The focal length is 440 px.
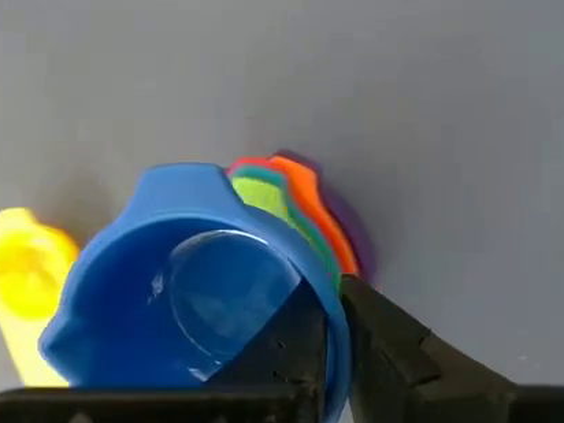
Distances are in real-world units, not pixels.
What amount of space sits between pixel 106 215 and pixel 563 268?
21.4 cm

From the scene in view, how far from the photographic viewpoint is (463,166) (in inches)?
7.11

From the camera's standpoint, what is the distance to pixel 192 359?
0.401ft

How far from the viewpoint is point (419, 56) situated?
0.181 meters

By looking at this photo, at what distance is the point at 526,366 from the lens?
182 mm

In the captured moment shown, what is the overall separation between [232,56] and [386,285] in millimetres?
125

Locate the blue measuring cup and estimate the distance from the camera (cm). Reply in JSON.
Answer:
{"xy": [185, 295], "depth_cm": 12.5}

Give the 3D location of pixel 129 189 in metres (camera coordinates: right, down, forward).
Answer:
(-0.078, -0.011, 0.227)

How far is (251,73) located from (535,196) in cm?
13.2

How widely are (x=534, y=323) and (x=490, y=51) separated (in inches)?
4.41

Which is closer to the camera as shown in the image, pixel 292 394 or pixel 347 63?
pixel 292 394

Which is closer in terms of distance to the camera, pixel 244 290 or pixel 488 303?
pixel 244 290

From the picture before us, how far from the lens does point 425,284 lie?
0.190 m

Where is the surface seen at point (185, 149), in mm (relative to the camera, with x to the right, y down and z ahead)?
(-47, -30, 216)

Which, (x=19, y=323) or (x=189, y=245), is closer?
(x=189, y=245)

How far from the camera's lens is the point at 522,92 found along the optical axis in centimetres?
17.2

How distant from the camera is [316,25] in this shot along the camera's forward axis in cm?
19.1

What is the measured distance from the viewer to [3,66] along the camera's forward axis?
0.243 metres
